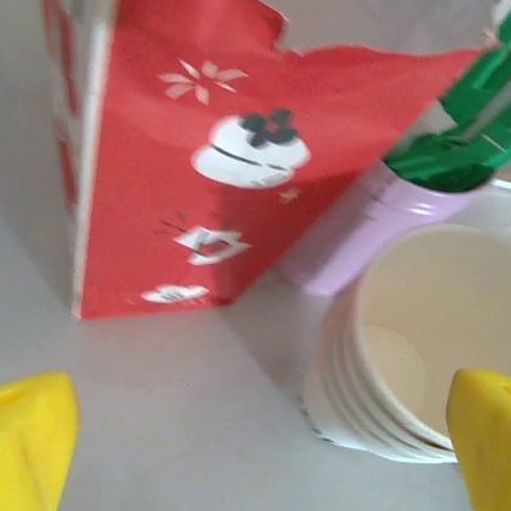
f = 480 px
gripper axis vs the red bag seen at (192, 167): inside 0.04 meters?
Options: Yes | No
Yes

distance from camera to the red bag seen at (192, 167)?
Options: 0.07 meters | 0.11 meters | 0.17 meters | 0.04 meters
0.17 meters

